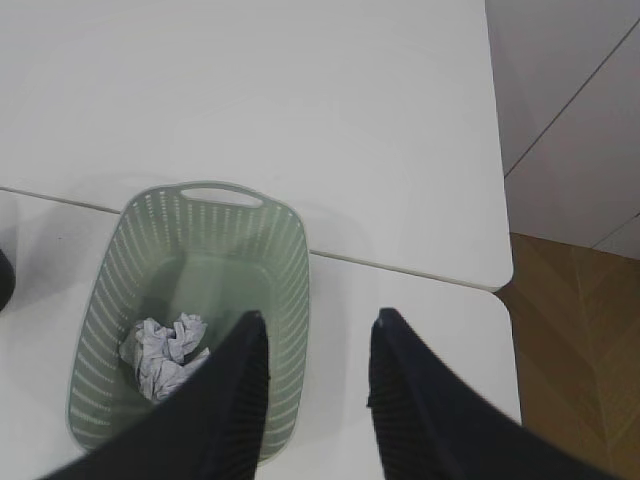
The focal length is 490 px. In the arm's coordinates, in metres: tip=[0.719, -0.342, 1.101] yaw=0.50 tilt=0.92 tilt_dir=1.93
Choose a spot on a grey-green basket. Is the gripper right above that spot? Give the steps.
Grey-green basket: at (216, 260)
Spot straight below the gripper: (236, 432)
Error right in the image ≈ -0.028 m
Error up in the image ≈ 0.151 m
Image right, in the arm's axes = (cos(yaw), sin(yaw)) = (cos(0.50), sin(0.50)) = (0.878, 0.479)
Image up, in the arm's axes = (-sin(yaw), cos(yaw)) = (-0.479, 0.878)
Move = error right * image right + error up * image up = -0.028 * (0.878, 0.479) + 0.151 * (-0.479, 0.878) = (-0.097, 0.119) m
New position = tip + move = (0.719, -0.342) + (-0.097, 0.119) = (0.622, -0.223) m
Distance to move = sqrt((-0.097)^2 + 0.119^2) = 0.154 m
Lined up (within 0.02 m)? 0.154 >= 0.02, so no
